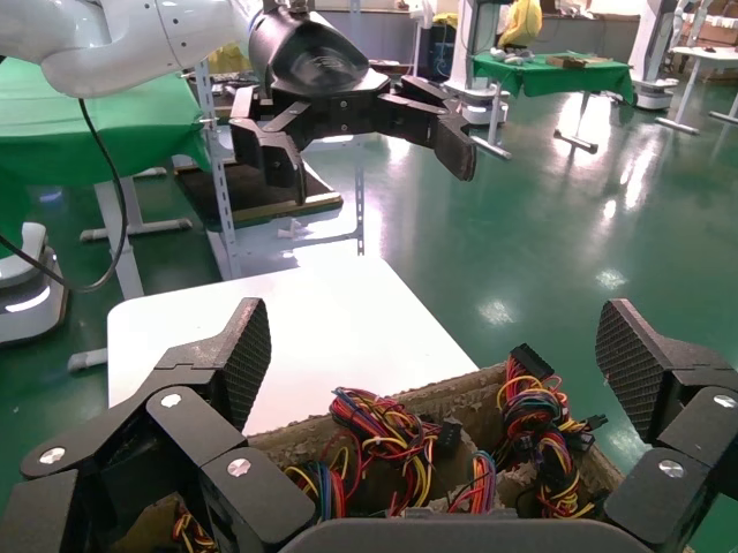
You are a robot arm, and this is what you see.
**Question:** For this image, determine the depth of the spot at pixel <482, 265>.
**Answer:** ~2.23m

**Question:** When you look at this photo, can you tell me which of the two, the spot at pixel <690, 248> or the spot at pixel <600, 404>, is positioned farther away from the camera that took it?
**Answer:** The spot at pixel <690, 248>

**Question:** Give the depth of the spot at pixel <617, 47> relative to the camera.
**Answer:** ~4.58m

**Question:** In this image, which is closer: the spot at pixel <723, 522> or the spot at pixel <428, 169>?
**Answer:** The spot at pixel <723, 522>

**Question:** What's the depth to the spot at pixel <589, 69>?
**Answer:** ~2.73m

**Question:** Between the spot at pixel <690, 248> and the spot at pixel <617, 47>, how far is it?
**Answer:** ~3.11m

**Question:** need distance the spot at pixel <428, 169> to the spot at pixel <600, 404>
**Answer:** ~1.92m

